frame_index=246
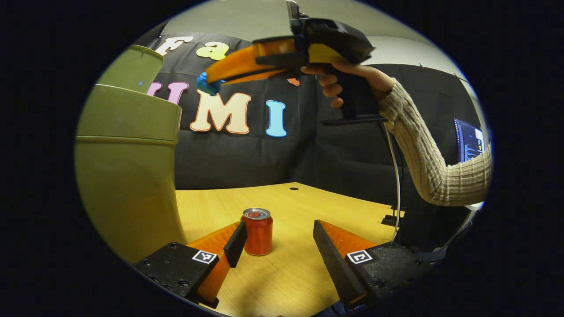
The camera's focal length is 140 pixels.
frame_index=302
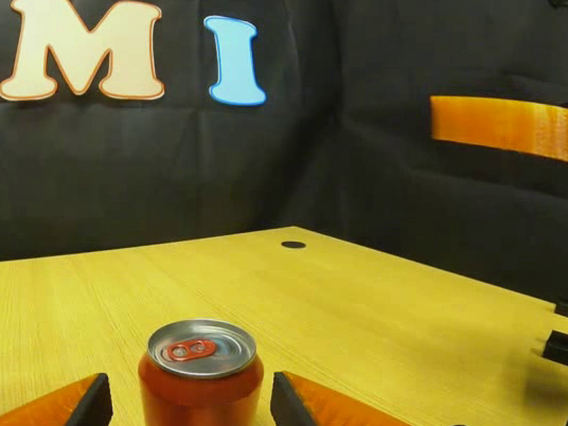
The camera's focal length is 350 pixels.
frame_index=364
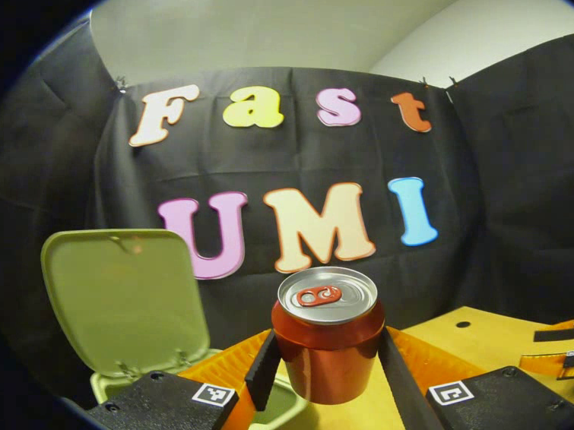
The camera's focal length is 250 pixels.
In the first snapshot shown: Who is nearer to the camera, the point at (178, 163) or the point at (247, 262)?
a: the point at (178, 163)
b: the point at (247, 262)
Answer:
b
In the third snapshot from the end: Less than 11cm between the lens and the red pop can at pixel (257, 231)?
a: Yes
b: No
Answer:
b
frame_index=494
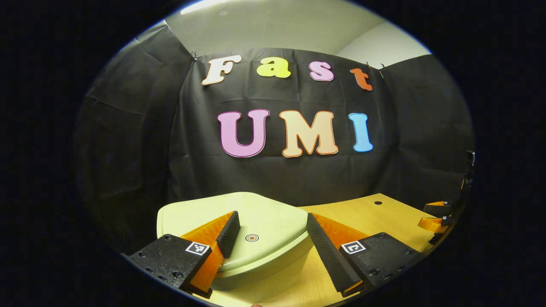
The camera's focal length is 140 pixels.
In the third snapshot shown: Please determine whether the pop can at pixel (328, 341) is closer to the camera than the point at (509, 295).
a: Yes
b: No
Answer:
a
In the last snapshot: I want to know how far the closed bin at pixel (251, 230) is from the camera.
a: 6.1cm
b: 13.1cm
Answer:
b
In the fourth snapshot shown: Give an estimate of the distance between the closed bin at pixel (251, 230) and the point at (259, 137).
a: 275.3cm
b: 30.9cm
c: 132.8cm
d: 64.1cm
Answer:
d
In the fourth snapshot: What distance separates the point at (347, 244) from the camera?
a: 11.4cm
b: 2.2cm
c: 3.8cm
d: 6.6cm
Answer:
d
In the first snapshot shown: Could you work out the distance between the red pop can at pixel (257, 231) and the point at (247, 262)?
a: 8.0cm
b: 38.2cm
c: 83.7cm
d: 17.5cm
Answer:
a
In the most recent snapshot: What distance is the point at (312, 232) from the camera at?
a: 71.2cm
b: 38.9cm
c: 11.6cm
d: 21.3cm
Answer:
c
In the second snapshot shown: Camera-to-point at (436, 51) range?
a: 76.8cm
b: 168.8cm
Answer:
a
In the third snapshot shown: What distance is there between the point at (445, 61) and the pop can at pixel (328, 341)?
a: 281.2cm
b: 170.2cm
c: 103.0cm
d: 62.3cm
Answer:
b
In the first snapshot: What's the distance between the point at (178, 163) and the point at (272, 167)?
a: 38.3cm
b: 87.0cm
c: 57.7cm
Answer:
c
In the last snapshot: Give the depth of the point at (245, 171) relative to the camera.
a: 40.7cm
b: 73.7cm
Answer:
b
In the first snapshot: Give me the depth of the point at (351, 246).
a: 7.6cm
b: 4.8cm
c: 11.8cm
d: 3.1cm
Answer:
a
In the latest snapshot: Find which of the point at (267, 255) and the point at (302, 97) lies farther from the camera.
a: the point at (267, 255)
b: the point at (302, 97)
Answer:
b
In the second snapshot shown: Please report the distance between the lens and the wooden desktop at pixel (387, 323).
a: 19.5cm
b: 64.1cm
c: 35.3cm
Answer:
c
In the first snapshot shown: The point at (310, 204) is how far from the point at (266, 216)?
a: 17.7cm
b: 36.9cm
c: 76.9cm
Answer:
b
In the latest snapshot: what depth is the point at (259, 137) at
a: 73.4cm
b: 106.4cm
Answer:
a
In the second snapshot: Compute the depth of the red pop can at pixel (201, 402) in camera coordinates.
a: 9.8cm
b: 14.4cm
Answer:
a
